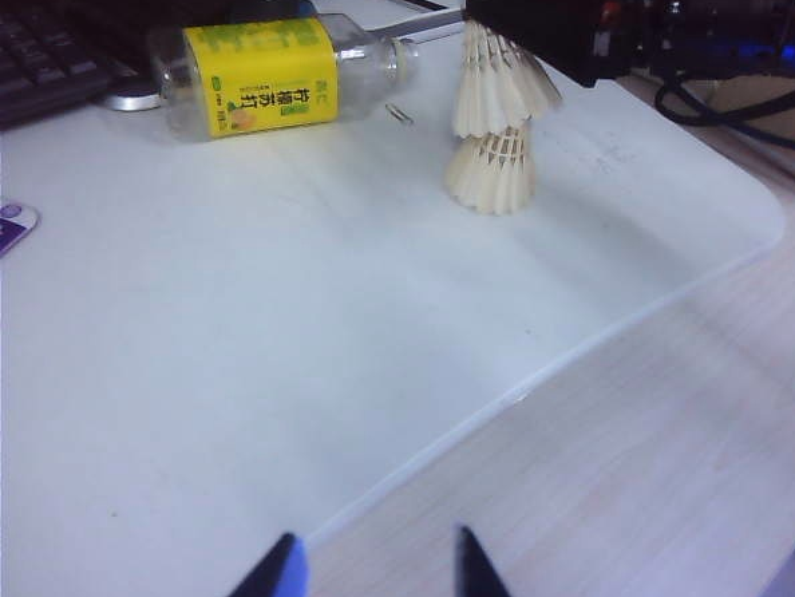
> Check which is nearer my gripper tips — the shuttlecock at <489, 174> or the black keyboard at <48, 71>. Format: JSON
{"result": "shuttlecock"}
